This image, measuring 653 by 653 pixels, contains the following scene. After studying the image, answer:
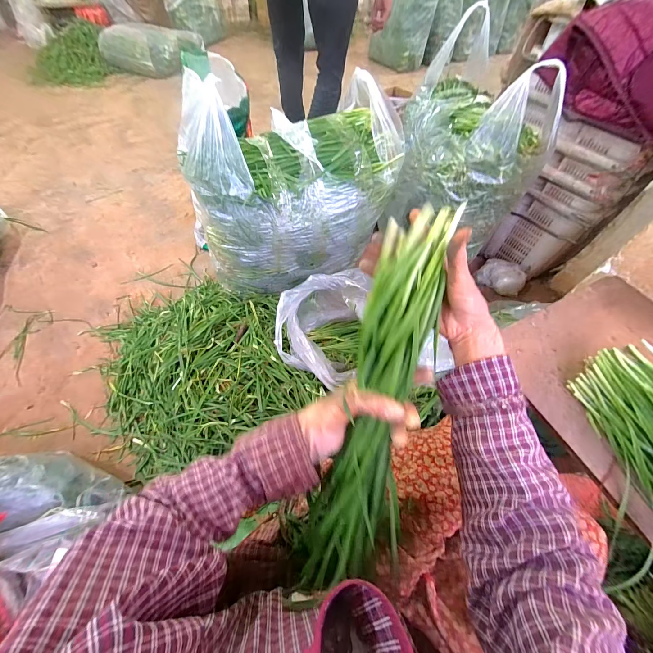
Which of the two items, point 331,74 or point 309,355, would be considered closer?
point 309,355

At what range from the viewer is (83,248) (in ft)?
4.29

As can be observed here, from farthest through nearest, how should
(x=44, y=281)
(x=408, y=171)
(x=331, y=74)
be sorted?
(x=331, y=74) → (x=44, y=281) → (x=408, y=171)

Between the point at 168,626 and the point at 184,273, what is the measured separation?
1.22 m

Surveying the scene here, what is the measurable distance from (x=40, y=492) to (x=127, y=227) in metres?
1.20

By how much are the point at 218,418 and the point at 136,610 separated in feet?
1.89

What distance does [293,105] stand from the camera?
5.066 feet

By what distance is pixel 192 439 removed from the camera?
29.10 inches

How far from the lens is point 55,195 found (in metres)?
1.53

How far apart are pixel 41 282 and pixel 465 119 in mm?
1662

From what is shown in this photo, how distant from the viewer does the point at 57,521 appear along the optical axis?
61.2cm

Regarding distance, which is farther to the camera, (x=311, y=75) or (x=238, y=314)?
(x=311, y=75)

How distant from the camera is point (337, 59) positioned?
1295mm

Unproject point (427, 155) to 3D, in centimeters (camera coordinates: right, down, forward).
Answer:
(32.6, -55.4, 90.0)

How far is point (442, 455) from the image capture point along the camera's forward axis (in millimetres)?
435

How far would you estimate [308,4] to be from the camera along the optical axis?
117.3cm

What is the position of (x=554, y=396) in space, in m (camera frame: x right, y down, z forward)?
(0.429, 0.131, 0.525)

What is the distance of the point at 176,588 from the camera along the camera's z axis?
0.21 meters

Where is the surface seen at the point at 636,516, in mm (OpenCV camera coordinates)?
(478, 293, 430)

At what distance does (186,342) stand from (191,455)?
314 mm

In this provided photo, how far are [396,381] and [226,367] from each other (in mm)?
632

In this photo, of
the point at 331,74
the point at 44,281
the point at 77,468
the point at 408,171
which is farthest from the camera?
the point at 331,74

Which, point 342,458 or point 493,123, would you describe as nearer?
point 342,458
